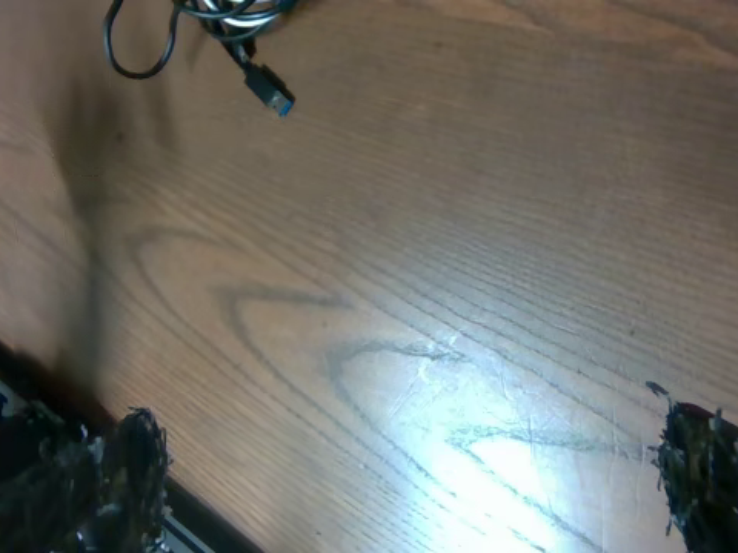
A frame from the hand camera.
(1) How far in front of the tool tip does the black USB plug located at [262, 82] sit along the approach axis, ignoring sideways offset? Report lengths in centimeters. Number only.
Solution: 28.1
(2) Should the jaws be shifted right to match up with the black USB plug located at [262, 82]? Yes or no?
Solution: no
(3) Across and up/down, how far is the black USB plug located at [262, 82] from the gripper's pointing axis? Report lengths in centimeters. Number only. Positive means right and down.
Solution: (-9.6, -5.0)
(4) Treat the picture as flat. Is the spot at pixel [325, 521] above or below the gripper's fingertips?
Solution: below
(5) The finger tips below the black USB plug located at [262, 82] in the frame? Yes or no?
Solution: yes
